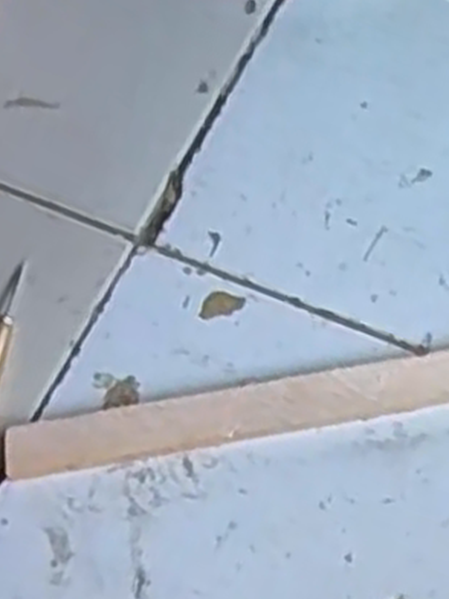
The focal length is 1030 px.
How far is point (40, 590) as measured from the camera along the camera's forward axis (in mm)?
543

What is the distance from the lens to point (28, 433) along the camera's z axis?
1.887 ft

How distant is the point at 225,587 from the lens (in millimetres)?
531

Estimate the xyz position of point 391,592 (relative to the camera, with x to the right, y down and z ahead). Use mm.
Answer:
(84, 147, 518)

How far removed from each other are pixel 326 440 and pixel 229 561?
79mm

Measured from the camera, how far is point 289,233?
0.610 m

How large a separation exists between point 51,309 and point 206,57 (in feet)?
0.642

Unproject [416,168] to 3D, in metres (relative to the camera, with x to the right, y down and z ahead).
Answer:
(0.117, -0.080, 0.617)

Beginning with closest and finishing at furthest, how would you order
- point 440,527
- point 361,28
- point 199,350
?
point 440,527 → point 199,350 → point 361,28

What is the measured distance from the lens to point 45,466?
0.567 meters

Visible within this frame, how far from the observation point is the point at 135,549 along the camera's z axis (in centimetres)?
54.7

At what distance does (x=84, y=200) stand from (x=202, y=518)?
211 millimetres

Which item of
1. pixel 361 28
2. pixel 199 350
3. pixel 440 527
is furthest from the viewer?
pixel 361 28

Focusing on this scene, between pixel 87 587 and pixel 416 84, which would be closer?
pixel 87 587

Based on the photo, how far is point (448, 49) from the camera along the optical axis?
2.141 ft

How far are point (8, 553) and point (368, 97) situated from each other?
0.340m

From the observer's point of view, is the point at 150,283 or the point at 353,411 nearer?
the point at 353,411

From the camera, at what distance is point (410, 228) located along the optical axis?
1.974 ft

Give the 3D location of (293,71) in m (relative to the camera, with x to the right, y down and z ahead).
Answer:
(0.045, -0.147, 0.659)

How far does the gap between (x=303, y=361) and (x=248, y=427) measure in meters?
0.050

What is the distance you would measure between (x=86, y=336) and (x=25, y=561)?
0.126 metres

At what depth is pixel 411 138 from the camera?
0.628m

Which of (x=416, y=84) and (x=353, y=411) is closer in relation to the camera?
(x=353, y=411)
